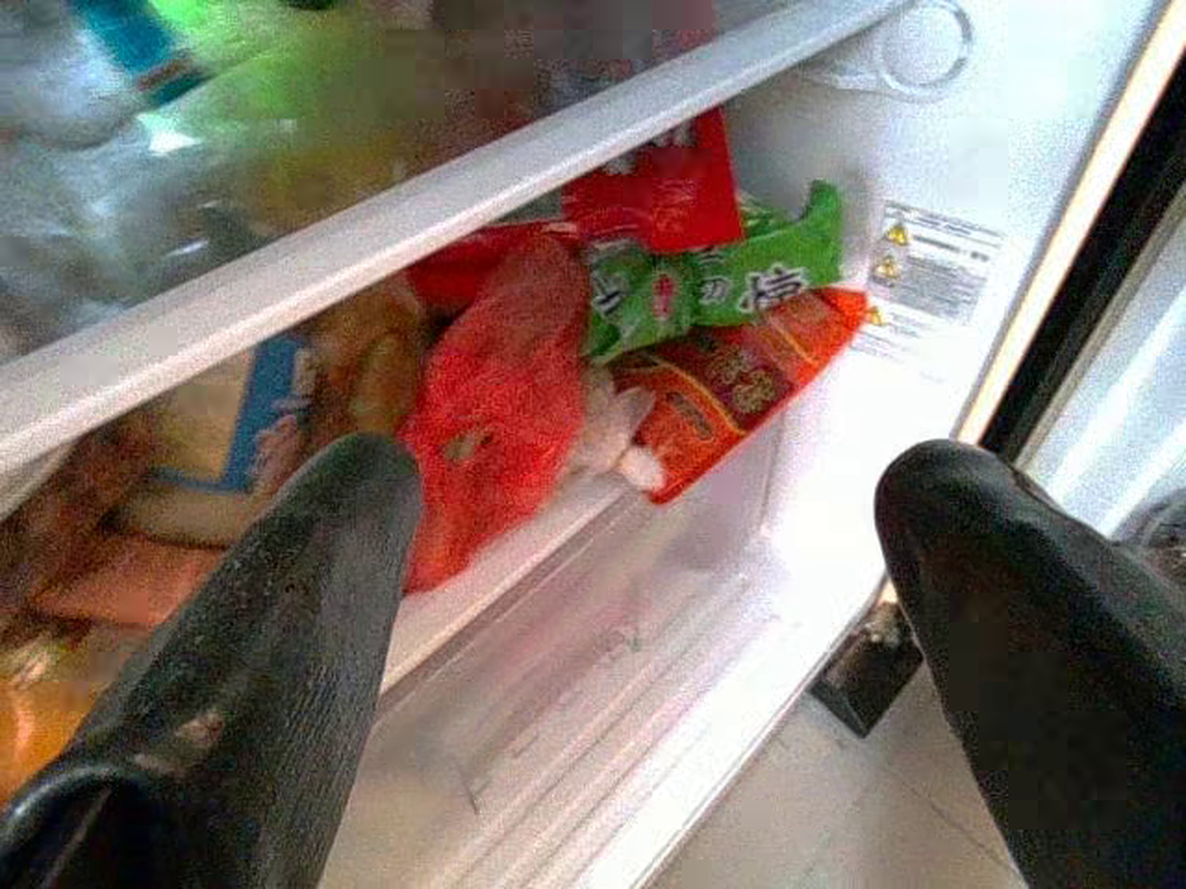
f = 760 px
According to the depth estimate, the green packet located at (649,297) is 441 mm from the camera.
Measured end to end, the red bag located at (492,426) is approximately 194 mm.
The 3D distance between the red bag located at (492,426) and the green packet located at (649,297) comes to 126 mm.
